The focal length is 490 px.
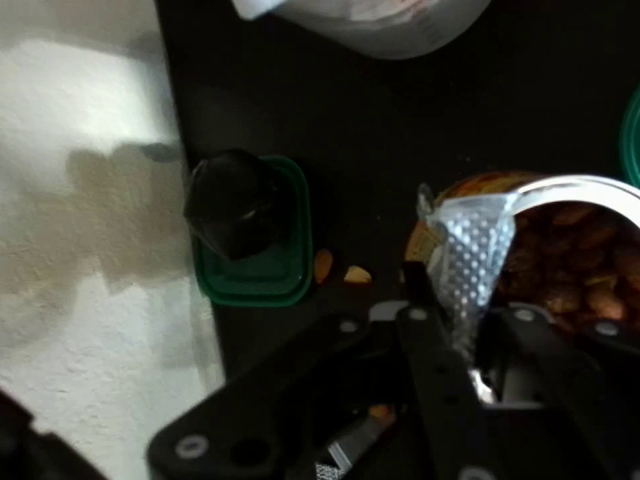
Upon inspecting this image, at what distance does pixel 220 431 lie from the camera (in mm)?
88

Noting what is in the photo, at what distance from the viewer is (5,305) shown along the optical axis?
22.9 centimetres

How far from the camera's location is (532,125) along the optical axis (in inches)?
9.01

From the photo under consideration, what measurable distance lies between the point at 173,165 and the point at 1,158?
0.101 meters

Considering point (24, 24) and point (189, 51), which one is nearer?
point (24, 24)

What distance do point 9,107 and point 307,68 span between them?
0.154 m

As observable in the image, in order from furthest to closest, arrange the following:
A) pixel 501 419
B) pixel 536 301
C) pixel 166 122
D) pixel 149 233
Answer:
1. pixel 166 122
2. pixel 149 233
3. pixel 536 301
4. pixel 501 419

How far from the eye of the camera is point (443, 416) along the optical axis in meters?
0.082

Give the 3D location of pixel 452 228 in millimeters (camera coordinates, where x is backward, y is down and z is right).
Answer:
(-141, -3, 39)

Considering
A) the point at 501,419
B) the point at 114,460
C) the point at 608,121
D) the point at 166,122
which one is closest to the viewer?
the point at 501,419

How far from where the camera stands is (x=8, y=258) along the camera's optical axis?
234mm

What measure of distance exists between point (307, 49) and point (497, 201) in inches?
7.46

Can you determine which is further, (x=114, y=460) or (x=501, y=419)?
(x=114, y=460)

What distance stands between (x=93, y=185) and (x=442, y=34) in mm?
199

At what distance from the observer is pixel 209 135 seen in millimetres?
328

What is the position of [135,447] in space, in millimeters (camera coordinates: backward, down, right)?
(-265, 110, -97)

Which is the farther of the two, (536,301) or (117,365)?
(117,365)

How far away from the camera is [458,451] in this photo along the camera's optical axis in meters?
0.072

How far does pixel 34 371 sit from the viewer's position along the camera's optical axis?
0.763ft

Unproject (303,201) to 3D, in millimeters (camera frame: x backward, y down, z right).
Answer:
(-287, -23, -10)

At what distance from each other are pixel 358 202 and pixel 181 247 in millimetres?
119

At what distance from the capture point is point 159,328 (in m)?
0.291

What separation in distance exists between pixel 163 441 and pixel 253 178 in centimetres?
18.9
